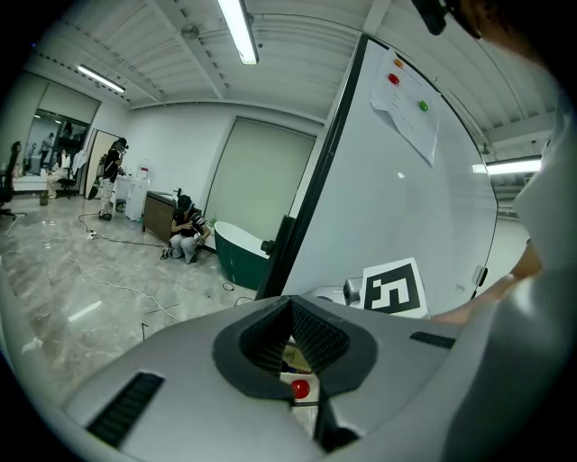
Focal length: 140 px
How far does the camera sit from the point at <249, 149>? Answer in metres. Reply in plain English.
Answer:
About 2.20 m.
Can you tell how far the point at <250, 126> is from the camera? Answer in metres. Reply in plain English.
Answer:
The camera is 2.13 m from the point at <250, 126>.
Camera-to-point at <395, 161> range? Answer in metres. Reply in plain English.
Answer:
Looks like 0.20 m.
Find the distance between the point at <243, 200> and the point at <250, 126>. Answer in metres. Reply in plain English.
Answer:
Around 1.42 m, point to point.
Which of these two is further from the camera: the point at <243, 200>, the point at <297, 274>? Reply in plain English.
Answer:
The point at <243, 200> lies farther out.
